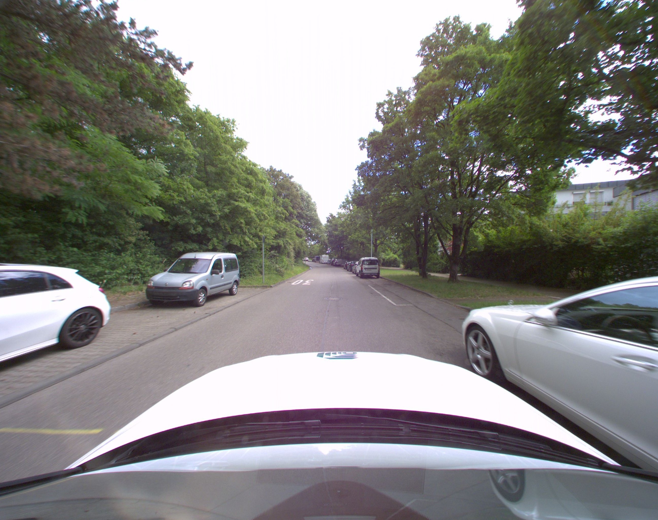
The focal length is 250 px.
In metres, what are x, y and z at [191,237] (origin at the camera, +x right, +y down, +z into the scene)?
(-8.32, -1.24, 14.41)

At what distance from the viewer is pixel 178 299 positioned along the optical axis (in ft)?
24.5

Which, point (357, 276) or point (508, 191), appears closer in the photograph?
point (508, 191)

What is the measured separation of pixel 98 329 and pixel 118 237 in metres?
7.31

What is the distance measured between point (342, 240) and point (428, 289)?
1642 inches

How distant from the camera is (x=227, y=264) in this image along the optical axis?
401 inches

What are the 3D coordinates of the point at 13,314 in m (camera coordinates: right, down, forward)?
(-4.28, 0.74, 3.30)

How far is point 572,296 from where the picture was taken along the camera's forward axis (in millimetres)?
2124

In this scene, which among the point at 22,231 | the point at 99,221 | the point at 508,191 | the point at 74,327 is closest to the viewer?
the point at 74,327

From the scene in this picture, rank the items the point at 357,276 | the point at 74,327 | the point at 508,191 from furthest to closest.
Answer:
the point at 357,276 > the point at 508,191 > the point at 74,327

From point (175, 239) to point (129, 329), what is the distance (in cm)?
949

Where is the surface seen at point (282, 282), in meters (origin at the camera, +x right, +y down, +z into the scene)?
(-3.48, 1.61, 16.79)

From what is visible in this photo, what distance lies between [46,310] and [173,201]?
30.6 feet

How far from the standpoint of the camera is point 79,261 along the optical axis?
824 centimetres

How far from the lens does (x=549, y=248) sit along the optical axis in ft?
39.6

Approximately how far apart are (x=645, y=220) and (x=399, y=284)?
1005cm

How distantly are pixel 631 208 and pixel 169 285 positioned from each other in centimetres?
2198

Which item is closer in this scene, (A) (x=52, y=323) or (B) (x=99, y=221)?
(A) (x=52, y=323)

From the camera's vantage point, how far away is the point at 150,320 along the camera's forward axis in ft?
20.0

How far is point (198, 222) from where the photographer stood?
13.3 meters

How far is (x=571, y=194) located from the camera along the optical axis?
70.1 feet

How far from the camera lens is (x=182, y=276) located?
26.0ft

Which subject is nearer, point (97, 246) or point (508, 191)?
point (97, 246)
